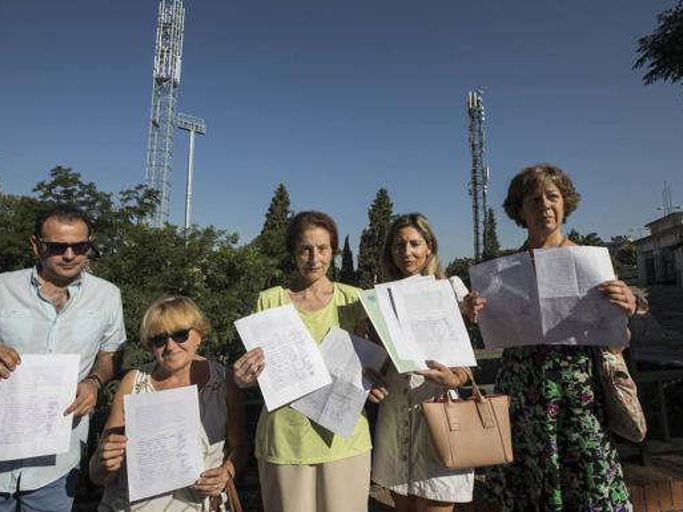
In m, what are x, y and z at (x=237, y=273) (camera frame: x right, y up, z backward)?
(-4.37, -0.73, -16.83)

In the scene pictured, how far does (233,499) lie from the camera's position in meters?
1.96

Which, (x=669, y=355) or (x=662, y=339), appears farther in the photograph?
(x=669, y=355)

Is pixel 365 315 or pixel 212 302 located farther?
pixel 212 302

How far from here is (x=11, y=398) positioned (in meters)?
1.81

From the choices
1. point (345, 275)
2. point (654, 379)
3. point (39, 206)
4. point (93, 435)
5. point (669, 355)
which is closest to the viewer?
point (93, 435)

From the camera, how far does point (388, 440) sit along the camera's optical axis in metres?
2.18

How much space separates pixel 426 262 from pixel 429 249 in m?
0.08

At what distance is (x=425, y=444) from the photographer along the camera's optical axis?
208 cm

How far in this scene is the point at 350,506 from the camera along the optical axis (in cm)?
205

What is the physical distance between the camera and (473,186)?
1686 inches

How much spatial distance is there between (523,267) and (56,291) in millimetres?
2474

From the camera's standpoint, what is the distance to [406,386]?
7.14 feet

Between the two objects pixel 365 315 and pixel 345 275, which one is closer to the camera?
pixel 365 315

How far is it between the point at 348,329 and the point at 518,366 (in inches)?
35.9

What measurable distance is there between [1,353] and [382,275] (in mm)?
1986

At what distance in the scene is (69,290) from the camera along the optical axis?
2.16 metres

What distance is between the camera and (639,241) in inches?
2375

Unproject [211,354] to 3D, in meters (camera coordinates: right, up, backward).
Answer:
(-4.35, -3.28, -13.32)

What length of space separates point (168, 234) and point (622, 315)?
14829 mm

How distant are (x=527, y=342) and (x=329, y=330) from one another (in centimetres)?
99

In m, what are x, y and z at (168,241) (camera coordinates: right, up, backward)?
(-6.29, 0.52, -14.44)

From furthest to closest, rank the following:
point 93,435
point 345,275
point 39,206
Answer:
point 345,275 → point 39,206 → point 93,435
